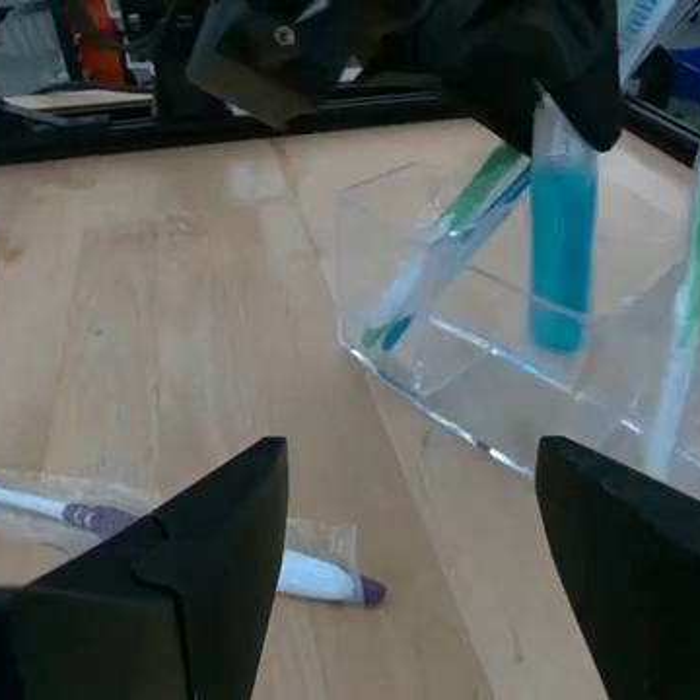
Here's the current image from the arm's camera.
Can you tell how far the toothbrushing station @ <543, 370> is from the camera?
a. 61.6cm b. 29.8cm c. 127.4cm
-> b.
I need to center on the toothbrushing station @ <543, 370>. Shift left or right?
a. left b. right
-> b.
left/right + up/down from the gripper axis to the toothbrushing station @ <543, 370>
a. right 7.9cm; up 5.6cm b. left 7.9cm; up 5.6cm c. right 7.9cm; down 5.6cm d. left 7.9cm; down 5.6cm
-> c.
